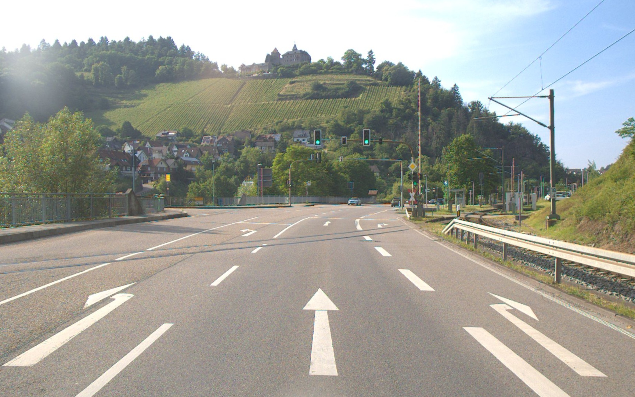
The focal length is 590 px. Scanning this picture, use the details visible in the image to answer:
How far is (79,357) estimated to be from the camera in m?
5.66

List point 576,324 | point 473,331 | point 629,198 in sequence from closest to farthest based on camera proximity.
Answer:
point 473,331 → point 576,324 → point 629,198

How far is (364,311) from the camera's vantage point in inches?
323

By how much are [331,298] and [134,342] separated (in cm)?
375

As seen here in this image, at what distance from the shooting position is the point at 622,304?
9.79 m

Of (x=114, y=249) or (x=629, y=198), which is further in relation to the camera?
(x=629, y=198)

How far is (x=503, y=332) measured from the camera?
7.00m

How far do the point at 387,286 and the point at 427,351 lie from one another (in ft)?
15.1

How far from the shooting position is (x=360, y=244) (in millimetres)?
20555

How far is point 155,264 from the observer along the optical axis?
43.3ft

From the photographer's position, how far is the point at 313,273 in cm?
1216

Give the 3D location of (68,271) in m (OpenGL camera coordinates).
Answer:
(-4.96, -1.38, -11.85)

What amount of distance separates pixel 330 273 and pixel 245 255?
13.4ft

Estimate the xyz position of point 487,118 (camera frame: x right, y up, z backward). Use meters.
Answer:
(9.86, 4.39, -34.19)

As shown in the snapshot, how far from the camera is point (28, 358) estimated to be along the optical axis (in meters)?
5.62

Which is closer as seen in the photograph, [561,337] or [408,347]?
[408,347]

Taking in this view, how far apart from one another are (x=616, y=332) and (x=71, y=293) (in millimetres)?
7767

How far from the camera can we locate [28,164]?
25.6 meters

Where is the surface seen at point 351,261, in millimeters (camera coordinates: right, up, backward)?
(855, -1494, -14758)

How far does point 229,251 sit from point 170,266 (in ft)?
12.6

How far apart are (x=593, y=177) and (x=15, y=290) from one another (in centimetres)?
4759

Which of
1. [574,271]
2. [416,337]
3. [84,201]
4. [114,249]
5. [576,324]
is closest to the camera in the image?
[416,337]

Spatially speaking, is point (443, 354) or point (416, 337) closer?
point (443, 354)
